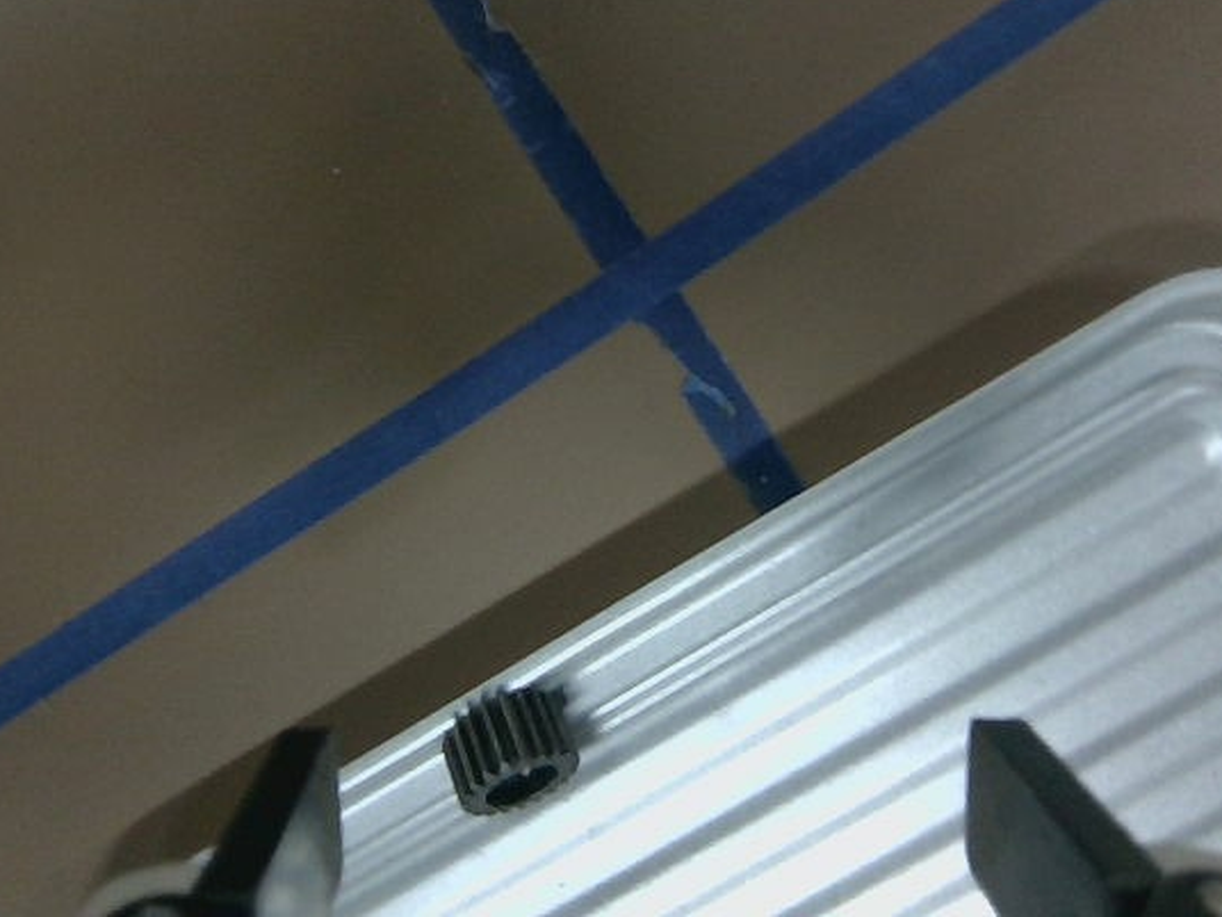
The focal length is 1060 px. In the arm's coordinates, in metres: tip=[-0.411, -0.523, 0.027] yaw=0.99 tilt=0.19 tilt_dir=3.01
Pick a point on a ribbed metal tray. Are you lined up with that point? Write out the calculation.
Ribbed metal tray: pixel (1061, 557)
Going straight down, the gripper lands at: (648, 702)
Gap right in the image ≈ 0.071 m
Gap up in the image ≈ 0.025 m
Image right, in the arm's axes = (cos(yaw), sin(yaw)) = (cos(0.99), sin(0.99)) = (0.549, 0.836)
Image up, in the arm's axes = (-sin(yaw), cos(yaw)) = (-0.836, 0.549)
Move = gap right × image right + gap up × image up = 0.071 × (0.549, 0.836) + 0.025 × (-0.836, 0.549) = (0.018, 0.073) m
Goal = tip + move = (-0.411, -0.523) + (0.018, 0.073) = (-0.393, -0.450) m
Distance to move = √(0.018² + 0.073²) = 0.075 m
Lined up (within 0.02 m)? 0.075 ≥ 0.02, so no
